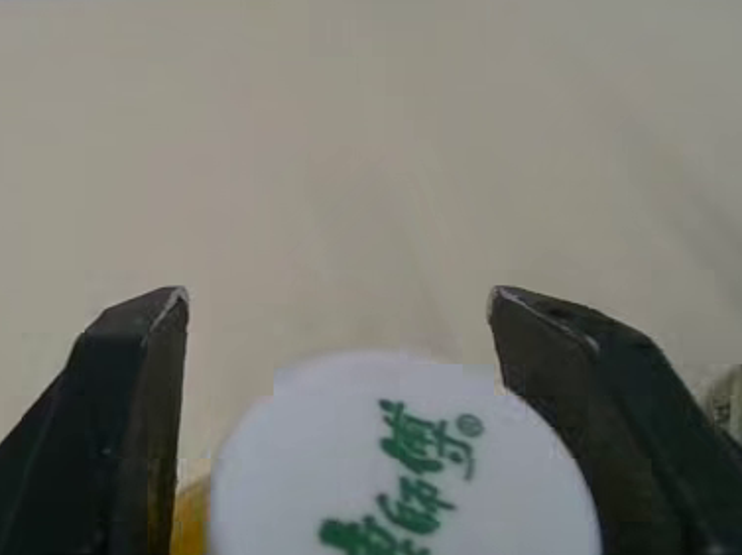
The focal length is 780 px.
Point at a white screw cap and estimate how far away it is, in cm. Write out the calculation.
Pixel: (406, 542)
Edge pixels: (210, 528), (599, 533)
Span in the image = √((599 − 210)² + (533 − 528)²) = 389 px
Physical span ≈ 3.2 cm
Distance from the camera = focal length × physical span / span in the image = 780 × 3.2 / 389 = 6.4 cm
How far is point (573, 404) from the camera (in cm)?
7.7
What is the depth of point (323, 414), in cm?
7.1
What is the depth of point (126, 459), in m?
0.06
